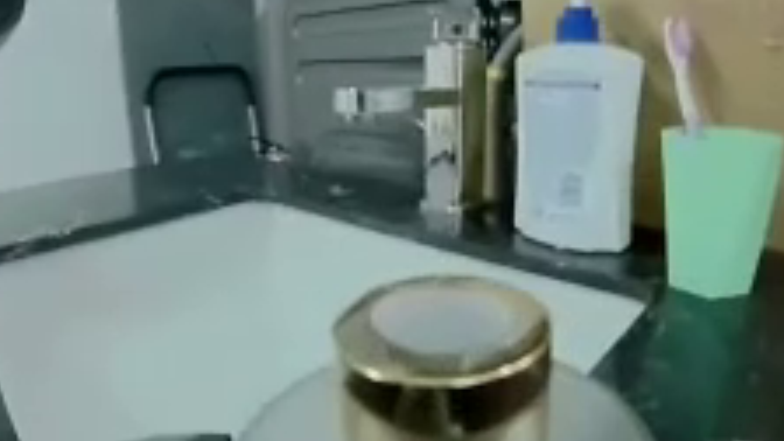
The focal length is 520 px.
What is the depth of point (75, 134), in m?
1.976
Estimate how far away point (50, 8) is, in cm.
184.5
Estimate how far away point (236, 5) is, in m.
2.393
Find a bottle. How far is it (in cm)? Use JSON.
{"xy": [579, 89], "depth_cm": 35.0}
